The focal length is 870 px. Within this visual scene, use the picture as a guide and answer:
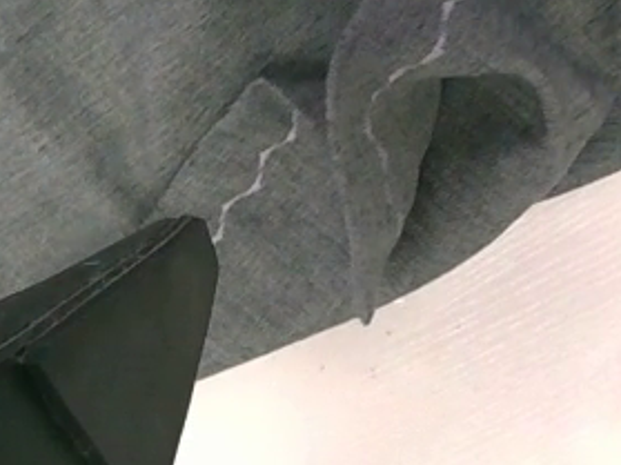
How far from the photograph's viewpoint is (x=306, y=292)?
29.1 cm

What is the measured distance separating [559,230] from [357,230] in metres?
0.109

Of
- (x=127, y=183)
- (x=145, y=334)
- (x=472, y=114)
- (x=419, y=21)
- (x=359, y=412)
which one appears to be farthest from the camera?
(x=359, y=412)

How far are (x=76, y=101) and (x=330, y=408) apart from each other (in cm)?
14.6

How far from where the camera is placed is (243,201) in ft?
0.969

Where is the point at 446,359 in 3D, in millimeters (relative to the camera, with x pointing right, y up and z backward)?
(52, -48, -332)

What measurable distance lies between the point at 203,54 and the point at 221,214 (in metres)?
0.056

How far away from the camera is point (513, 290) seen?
31.7 centimetres

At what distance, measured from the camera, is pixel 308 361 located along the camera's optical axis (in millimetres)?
331

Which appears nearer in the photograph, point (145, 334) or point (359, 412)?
point (145, 334)

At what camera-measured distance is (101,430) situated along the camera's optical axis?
4.42 inches

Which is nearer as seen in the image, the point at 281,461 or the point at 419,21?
the point at 419,21

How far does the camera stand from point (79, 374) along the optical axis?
105 mm

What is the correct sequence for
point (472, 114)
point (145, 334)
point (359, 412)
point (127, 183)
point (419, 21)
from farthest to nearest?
point (359, 412)
point (127, 183)
point (472, 114)
point (419, 21)
point (145, 334)

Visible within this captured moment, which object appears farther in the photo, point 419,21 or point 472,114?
point 472,114

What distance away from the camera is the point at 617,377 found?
13.29 inches

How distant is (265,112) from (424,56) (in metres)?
0.084

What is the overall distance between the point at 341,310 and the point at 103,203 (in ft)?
0.278

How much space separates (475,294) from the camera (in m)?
0.318

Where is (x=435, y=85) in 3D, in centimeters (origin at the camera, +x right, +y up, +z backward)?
(3.6, 4.3, -25.0)

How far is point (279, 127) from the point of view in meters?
0.287

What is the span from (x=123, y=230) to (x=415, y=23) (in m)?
0.135

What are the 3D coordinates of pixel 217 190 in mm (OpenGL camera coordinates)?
(-30, 14, -294)
